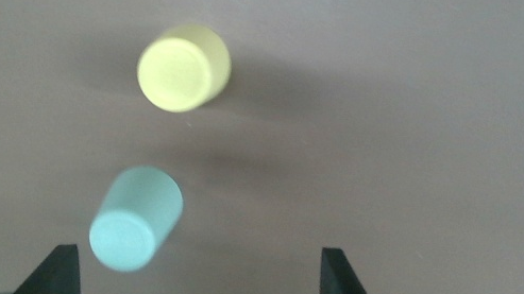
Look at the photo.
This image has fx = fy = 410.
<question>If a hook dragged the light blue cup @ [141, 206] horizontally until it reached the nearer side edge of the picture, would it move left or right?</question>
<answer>Left.</answer>
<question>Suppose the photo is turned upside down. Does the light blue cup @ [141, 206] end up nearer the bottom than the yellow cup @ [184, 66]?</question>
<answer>No.</answer>
